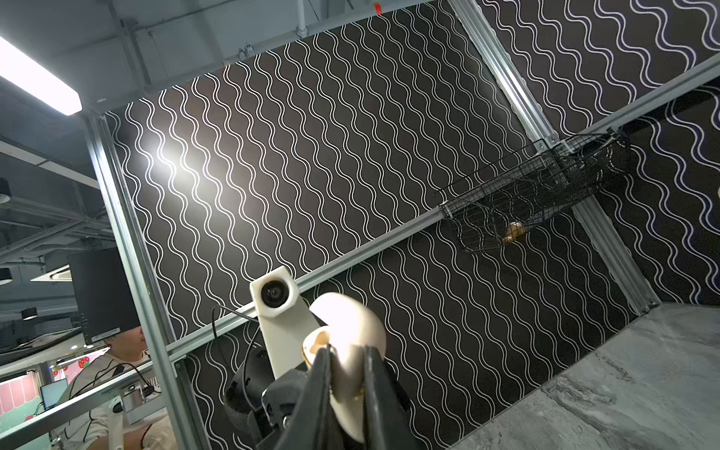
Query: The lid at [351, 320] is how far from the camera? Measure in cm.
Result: 10.4cm.
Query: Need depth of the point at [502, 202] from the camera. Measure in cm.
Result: 65.3cm.
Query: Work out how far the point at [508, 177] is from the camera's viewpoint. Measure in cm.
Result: 64.7cm.
